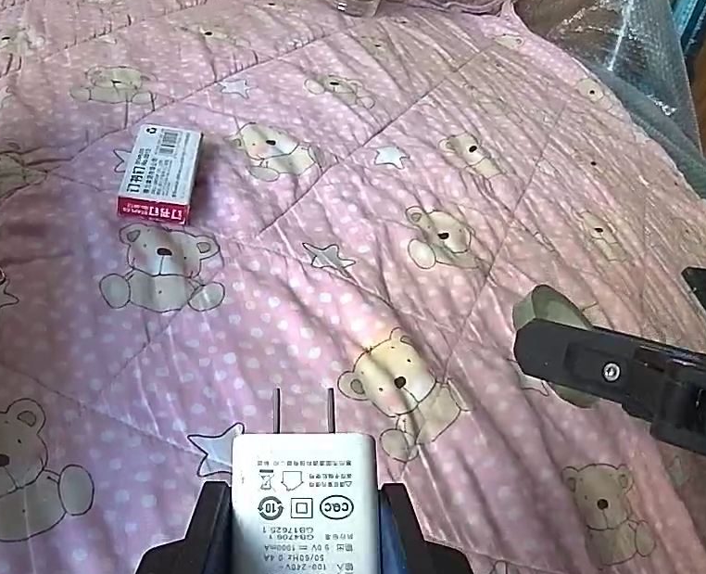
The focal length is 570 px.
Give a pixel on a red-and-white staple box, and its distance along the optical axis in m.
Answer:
(160, 174), 0.289 m

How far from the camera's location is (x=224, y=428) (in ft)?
0.721

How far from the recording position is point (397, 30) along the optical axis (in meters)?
0.611

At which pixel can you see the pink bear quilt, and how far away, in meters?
(397, 140), 0.420 meters

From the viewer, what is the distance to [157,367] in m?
0.229

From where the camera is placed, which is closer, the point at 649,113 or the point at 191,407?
the point at 191,407

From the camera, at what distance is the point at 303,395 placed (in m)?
0.243

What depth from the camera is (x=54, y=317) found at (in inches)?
8.90

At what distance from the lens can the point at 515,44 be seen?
2.414 feet

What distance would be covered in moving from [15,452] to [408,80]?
45.5 centimetres

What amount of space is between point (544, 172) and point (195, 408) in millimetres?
380

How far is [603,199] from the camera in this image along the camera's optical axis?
0.484 metres

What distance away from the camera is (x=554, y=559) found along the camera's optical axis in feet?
0.732

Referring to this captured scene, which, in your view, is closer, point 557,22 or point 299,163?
point 299,163

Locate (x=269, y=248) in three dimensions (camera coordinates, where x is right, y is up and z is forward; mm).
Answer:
(-44, 20, 296)

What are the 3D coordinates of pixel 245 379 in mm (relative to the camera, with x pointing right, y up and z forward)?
(-46, -40, 239)

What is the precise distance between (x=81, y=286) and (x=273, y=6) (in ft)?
1.435

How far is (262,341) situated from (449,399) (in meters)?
0.091

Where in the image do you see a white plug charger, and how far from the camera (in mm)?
(306, 539), 104 mm

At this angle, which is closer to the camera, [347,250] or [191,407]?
[191,407]
